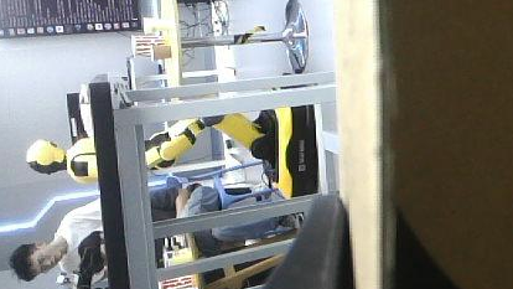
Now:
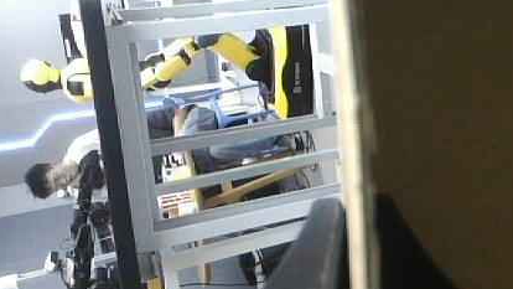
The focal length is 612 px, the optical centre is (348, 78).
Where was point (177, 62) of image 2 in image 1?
[182, 141]
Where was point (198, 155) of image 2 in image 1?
[201, 237]
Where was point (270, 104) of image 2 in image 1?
[274, 183]
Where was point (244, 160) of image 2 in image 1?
[247, 242]
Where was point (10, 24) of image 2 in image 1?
[18, 104]
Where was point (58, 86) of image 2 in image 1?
[63, 166]
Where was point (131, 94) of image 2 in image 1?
[136, 174]
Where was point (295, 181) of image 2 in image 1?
hidden
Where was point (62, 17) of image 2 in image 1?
[70, 97]
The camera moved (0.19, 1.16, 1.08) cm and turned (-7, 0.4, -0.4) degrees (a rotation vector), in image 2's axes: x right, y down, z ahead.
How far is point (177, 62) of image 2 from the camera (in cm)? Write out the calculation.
In image 1: (182, 141)
Lens distortion: small
Without the rotation = (182, 141) rotated by (7, -0.4, 0.4) degrees = (178, 65)
Shift in y = 65 − 62 = 3 px, too small to triangulate
Depth by eye ≈ 357.0 cm
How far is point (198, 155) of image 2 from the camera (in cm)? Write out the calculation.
In image 1: (201, 237)
Lens distortion: small
Without the rotation = (201, 237) rotated by (7, -0.4, 0.4) degrees = (199, 158)
Shift in y = 158 − 155 = 3 px, too small to triangulate
Depth by eye ≈ 352.7 cm
